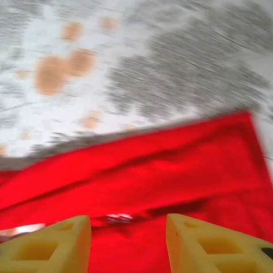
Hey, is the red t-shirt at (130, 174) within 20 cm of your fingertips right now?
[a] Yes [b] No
a
